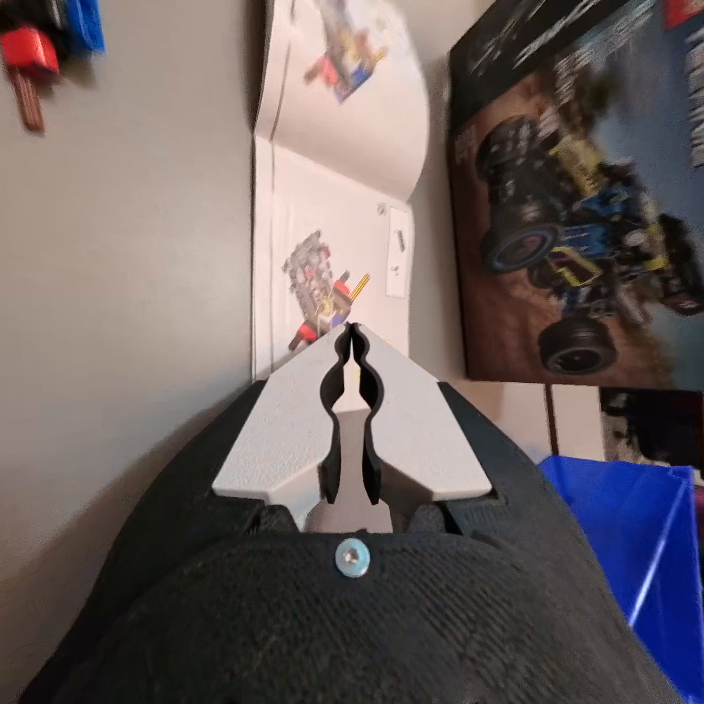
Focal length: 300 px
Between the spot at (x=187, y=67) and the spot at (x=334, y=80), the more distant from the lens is the spot at (x=334, y=80).
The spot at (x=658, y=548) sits 166 mm from the camera.
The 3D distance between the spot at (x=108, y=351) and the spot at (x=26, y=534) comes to 62 mm.
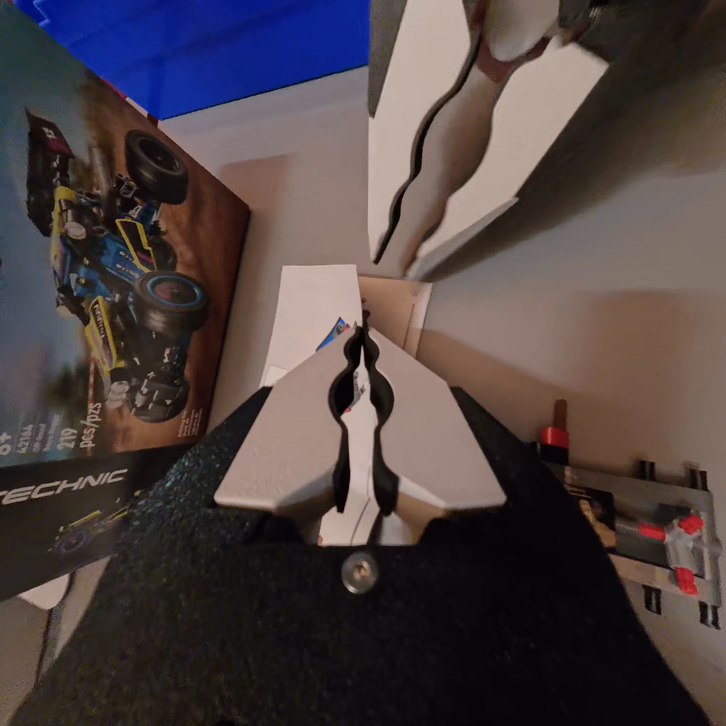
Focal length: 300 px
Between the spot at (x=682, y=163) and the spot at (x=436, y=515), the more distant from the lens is the spot at (x=682, y=163).
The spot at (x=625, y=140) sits 160 mm from the camera.
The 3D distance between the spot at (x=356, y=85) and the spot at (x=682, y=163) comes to 211 mm.
